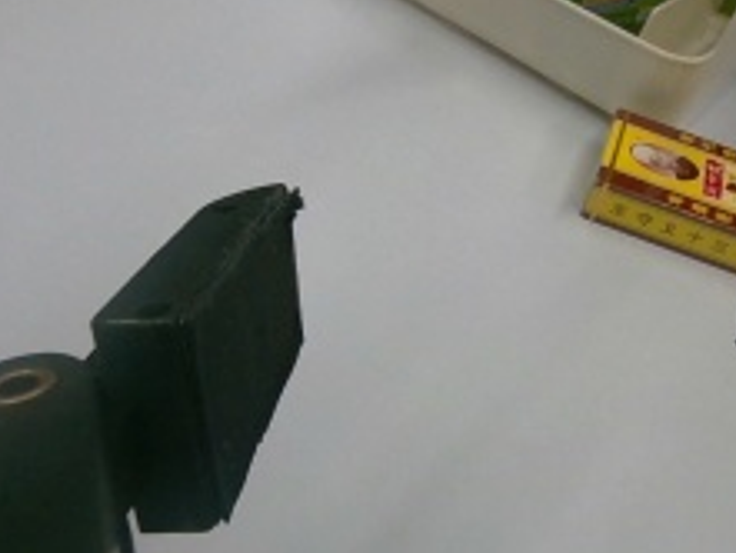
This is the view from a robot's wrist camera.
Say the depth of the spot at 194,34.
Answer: 377 mm
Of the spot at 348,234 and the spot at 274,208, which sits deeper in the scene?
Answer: the spot at 348,234
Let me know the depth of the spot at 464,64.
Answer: 385 mm
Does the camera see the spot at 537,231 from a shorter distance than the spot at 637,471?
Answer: no
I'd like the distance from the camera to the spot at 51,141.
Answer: 315 mm
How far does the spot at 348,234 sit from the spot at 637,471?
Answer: 143 mm
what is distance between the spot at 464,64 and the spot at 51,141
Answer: 201 mm
